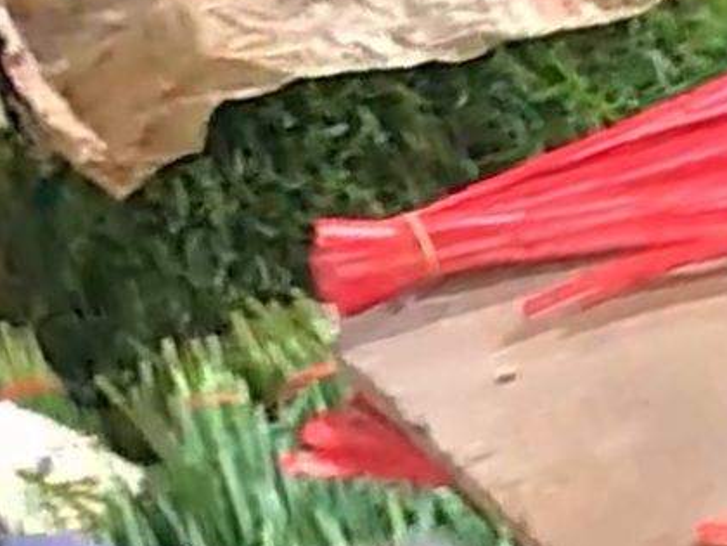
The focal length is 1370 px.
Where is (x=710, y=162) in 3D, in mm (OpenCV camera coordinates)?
(183, -59, 708)

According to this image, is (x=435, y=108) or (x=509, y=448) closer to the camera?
(x=509, y=448)

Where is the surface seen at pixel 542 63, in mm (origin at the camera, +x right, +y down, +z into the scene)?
(176, -207, 1345)

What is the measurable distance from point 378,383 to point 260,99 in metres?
0.600

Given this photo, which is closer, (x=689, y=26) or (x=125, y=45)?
(x=125, y=45)

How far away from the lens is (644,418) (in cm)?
60.9

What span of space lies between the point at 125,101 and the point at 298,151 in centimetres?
16.2

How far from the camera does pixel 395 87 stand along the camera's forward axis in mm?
1279

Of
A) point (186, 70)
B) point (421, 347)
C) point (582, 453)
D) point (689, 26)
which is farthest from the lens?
point (689, 26)

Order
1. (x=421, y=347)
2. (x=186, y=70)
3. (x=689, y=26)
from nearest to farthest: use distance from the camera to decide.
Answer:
1. (x=421, y=347)
2. (x=186, y=70)
3. (x=689, y=26)

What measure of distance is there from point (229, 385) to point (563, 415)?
614 millimetres

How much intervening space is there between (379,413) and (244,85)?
621 mm

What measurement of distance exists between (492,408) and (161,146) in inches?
25.53

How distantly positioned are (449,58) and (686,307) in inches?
26.92

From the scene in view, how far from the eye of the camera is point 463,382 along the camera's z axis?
644 mm

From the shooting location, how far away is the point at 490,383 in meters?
0.642

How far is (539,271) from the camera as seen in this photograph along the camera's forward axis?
697mm

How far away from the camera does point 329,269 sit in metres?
0.696

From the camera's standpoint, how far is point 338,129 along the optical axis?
126.0cm

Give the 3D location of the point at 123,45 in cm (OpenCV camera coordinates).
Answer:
(-21.1, -20.5, 129.2)

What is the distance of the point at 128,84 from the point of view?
1.282 meters

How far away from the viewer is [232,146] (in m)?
1.232

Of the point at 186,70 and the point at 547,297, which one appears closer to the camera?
the point at 547,297
